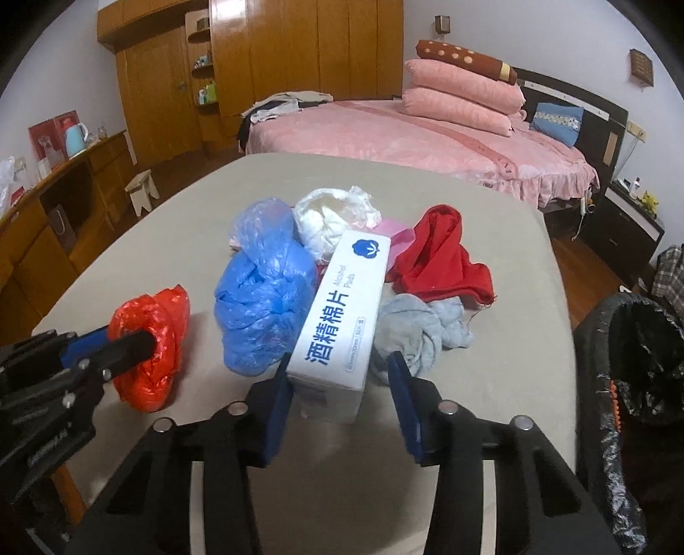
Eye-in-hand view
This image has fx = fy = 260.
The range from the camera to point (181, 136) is 2.45 m.
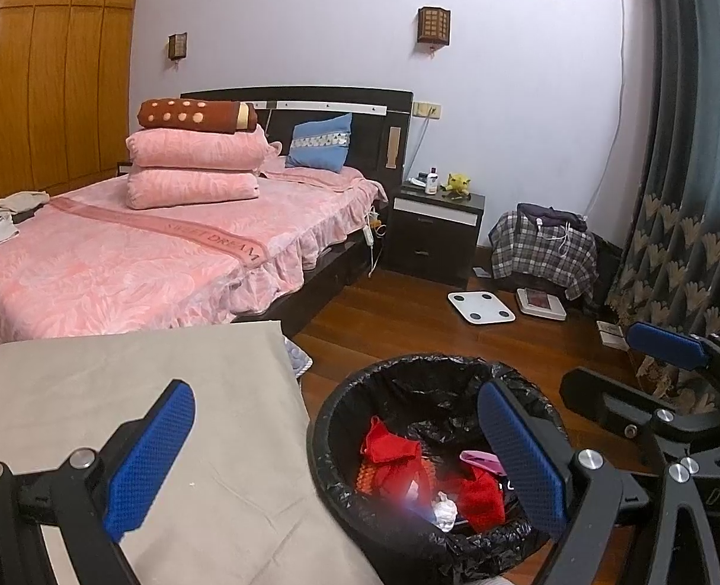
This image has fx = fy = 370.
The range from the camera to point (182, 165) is 1.34 m.
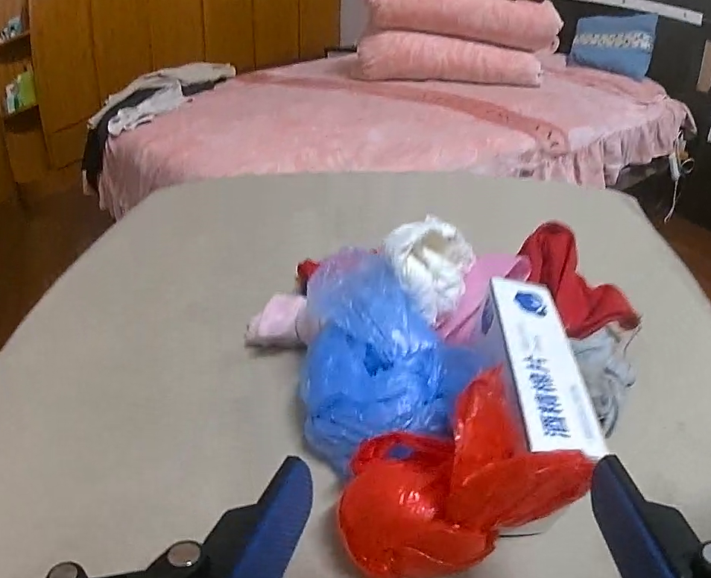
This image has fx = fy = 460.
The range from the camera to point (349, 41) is 3.30 m.
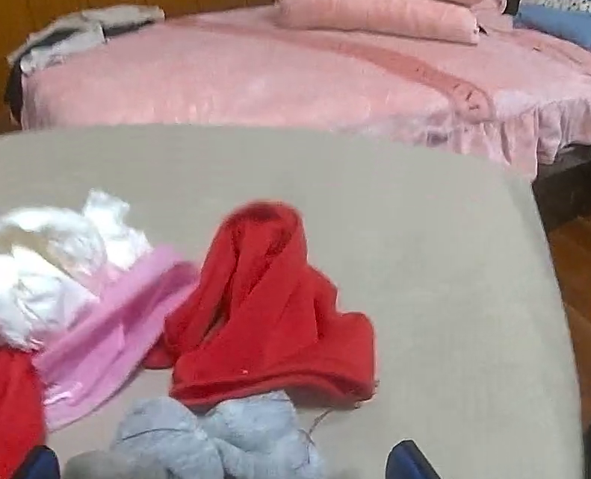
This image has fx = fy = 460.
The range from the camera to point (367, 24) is 1.23 m.
